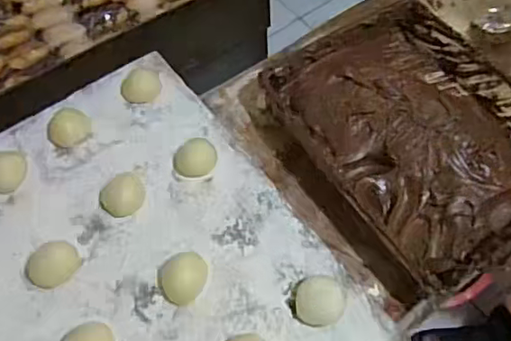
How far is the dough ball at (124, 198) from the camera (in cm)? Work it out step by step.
Opposite edges: (99, 195), (145, 195)
Physical span ≈ 5.6 cm
Span in the image = 145 − 99 = 46 px
Focal length ≈ 570 px
Depth = focal length × physical span ÷ span in the image = 570 × 5.6 ÷ 46 = 69.4 cm
